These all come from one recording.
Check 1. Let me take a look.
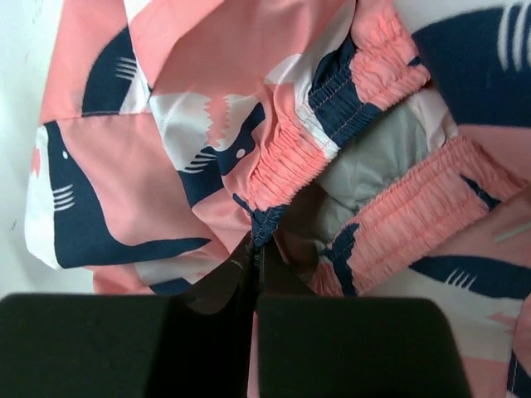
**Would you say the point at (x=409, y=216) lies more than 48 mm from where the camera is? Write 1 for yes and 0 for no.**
1

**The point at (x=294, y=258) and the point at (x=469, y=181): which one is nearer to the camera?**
The point at (x=469, y=181)

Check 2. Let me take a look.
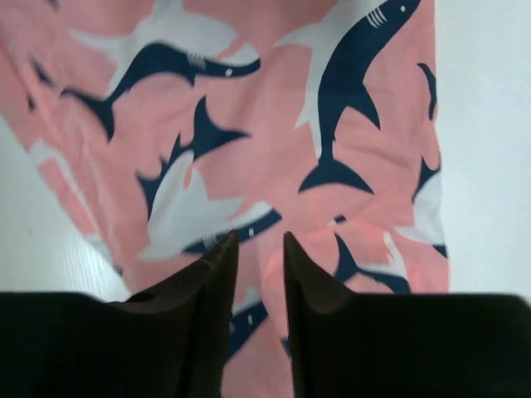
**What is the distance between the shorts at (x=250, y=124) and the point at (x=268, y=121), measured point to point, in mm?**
About 14 mm

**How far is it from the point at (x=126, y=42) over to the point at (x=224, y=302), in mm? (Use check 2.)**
About 214 mm

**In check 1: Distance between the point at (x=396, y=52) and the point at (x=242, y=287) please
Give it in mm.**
About 87 mm

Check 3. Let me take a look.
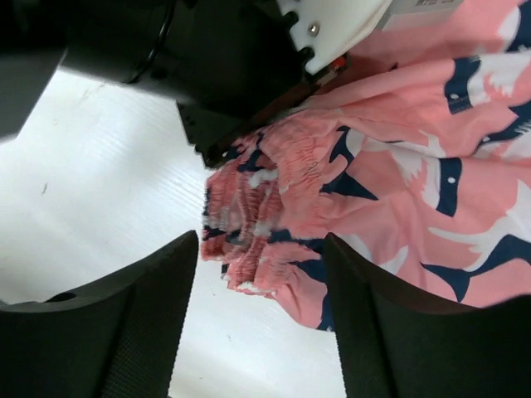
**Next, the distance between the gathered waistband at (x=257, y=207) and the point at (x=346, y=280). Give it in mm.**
About 126 mm

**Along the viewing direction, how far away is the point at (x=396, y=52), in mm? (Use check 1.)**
About 103 mm

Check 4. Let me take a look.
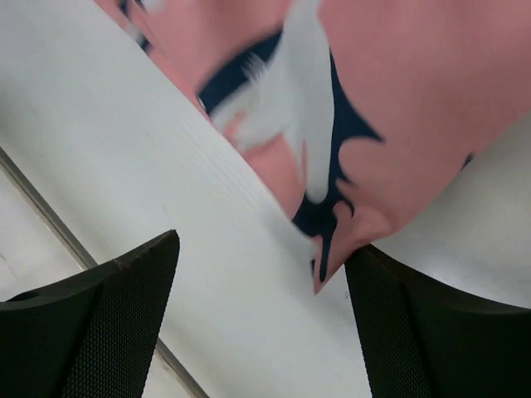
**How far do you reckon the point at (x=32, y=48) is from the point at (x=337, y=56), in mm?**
About 282 mm

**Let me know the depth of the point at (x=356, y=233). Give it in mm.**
About 137 mm

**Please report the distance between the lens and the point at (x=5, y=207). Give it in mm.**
About 372 mm

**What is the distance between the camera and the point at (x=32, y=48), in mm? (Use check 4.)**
About 276 mm

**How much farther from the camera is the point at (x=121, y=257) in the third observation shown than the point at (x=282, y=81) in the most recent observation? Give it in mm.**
184 mm

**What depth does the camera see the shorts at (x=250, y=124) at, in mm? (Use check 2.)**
About 237 mm

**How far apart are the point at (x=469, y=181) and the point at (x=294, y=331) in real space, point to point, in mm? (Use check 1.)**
About 95 mm

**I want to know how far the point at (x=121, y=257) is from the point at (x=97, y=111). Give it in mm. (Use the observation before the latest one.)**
About 148 mm

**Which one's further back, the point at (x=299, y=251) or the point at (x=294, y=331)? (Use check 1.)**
The point at (x=299, y=251)

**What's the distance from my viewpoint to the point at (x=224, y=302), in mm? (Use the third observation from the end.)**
About 110 mm

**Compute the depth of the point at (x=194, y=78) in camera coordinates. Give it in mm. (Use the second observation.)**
About 239 mm

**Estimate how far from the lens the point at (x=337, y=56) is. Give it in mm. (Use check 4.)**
About 132 mm

